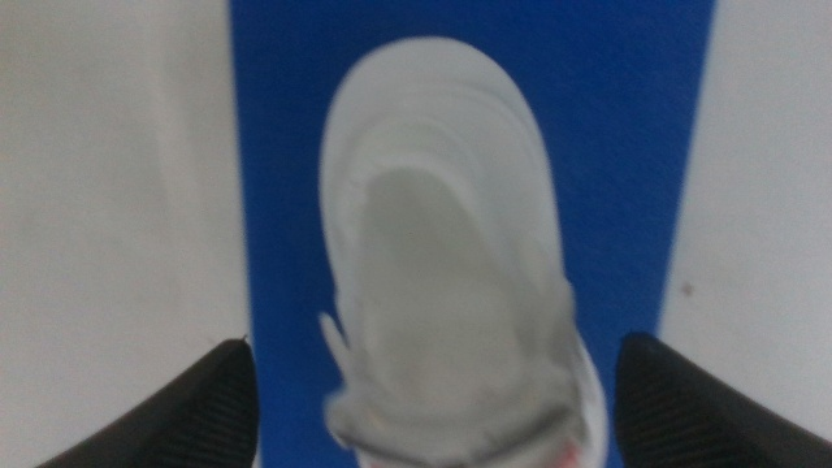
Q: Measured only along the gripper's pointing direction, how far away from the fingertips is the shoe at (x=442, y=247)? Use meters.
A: 0.03 meters
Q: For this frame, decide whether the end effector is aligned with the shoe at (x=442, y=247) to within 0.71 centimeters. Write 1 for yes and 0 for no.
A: 0
